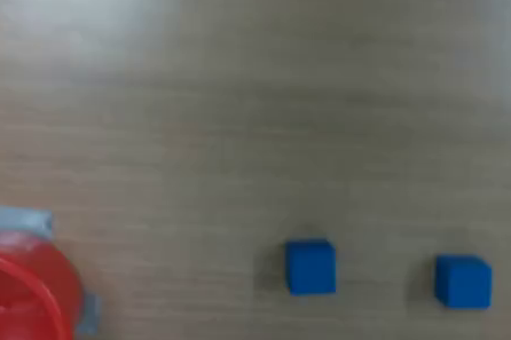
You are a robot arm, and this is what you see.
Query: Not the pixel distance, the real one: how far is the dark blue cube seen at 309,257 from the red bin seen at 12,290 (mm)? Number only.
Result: 163
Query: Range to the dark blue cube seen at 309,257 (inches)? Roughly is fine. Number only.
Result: 15
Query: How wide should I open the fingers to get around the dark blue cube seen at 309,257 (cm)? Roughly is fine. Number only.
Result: 3
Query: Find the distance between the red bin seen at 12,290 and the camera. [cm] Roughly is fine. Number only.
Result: 38
